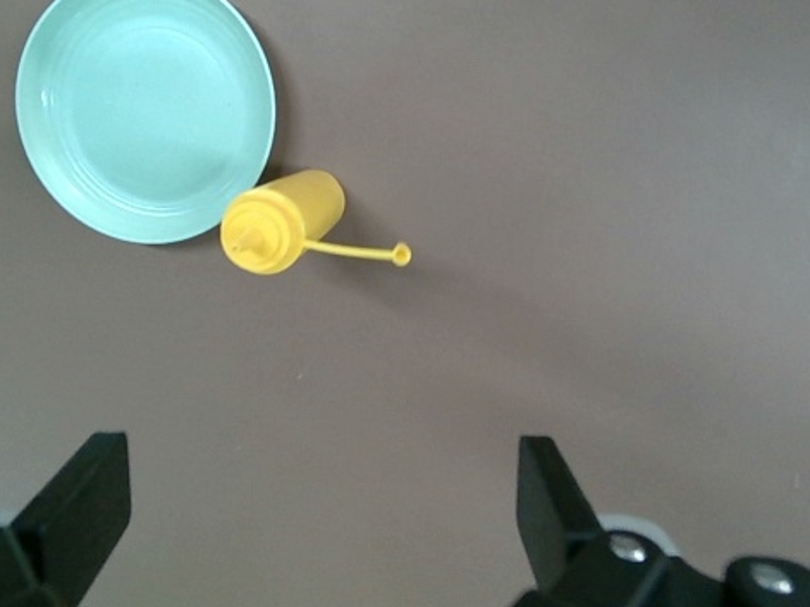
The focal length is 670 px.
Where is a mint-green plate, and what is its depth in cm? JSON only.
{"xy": [147, 86], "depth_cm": 49.8}
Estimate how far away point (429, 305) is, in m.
0.50
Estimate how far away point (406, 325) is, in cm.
50.6
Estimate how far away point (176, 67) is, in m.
0.49
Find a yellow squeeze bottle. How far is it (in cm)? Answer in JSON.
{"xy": [279, 219], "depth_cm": 35.3}
